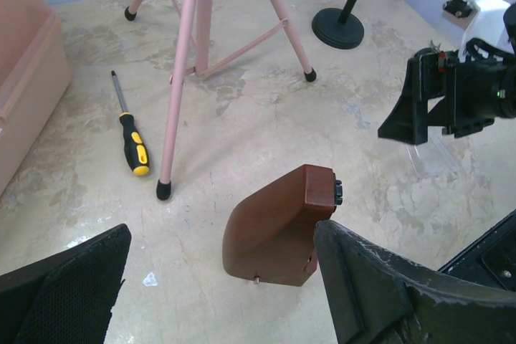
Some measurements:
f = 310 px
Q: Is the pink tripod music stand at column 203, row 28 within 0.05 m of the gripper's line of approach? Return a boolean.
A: false
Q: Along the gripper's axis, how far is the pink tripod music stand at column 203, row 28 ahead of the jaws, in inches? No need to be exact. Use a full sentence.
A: The pink tripod music stand at column 203, row 28 lies ahead of the gripper tips, along the gripper axis, by 13 in.
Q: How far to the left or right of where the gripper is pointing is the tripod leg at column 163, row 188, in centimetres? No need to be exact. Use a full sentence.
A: To be in line with the tripod leg at column 163, row 188, the fingertips should slide 10 cm to the left.
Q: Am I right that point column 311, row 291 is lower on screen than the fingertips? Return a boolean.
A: True.
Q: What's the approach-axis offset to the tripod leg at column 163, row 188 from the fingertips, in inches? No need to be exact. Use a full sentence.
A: The gripper's remaining advance to be level with the tripod leg at column 163, row 188 is 7 in.
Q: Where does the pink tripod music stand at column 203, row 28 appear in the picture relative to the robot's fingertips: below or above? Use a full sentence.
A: In the picture, the pink tripod music stand at column 203, row 28 is above the robot's fingertips.
